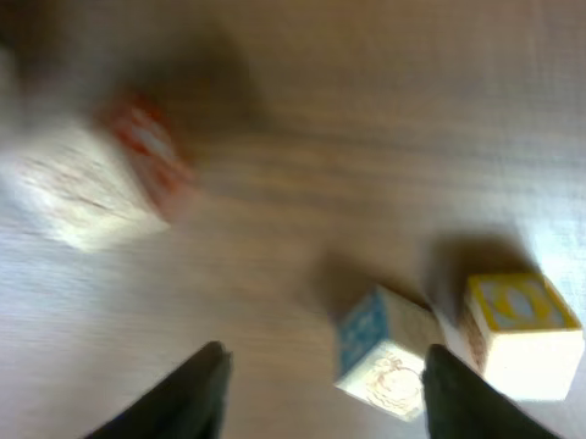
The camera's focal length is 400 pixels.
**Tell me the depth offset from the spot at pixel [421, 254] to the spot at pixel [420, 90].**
-27 mm.

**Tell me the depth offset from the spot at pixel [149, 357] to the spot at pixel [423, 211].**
-49 mm.

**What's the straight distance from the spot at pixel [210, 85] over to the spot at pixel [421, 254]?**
93 mm.

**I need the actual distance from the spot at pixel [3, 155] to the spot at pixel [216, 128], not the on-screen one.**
76 mm.

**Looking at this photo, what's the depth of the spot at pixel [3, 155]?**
143 mm.

